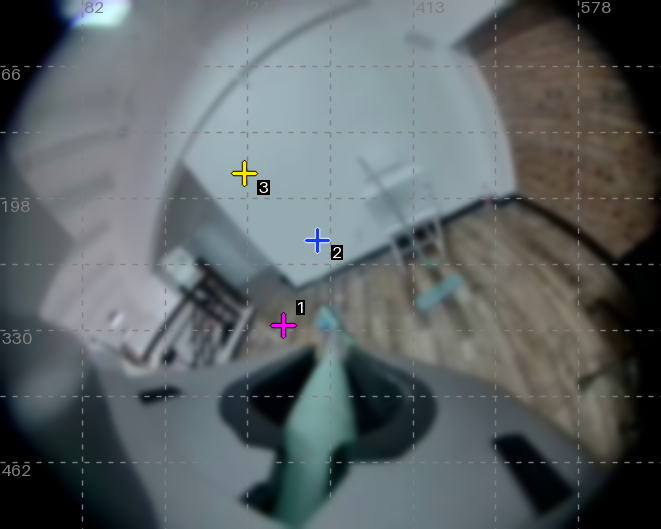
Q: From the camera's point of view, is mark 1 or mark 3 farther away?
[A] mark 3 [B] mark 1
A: [B]
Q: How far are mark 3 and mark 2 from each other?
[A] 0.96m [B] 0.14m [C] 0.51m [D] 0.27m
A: [A]
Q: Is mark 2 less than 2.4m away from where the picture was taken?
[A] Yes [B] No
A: [A]
